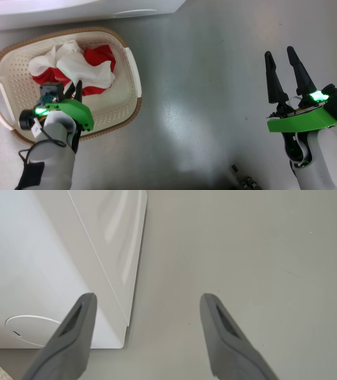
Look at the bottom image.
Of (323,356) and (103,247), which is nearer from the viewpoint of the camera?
(103,247)

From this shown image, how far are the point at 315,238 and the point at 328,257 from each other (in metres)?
0.05

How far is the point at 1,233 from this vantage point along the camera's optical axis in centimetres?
21.3

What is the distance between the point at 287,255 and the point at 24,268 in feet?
1.46

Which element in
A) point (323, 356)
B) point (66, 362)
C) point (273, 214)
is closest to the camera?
point (66, 362)

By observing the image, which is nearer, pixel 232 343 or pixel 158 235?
pixel 232 343

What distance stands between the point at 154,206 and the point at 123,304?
33.8 centimetres

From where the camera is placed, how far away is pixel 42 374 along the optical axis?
0.07 m

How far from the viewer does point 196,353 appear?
413 millimetres

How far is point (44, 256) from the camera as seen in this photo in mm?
237

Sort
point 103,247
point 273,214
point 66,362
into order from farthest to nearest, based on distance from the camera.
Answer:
point 273,214 > point 103,247 > point 66,362

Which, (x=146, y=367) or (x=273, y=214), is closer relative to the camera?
(x=146, y=367)

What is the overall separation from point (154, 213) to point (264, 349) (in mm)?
395

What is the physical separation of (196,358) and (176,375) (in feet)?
0.13

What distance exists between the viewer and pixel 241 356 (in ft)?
0.25

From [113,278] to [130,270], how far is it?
3.78 inches

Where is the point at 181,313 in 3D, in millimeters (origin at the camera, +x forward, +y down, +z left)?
(458, 47, -21)

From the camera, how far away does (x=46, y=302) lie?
0.30 meters

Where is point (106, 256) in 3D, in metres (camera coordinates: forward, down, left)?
(0.338, -0.037, 0.083)

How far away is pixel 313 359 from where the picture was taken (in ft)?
1.27

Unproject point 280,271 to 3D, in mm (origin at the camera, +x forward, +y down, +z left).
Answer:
(482, -24, -197)

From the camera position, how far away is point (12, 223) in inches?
8.01

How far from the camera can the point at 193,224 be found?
0.59 m
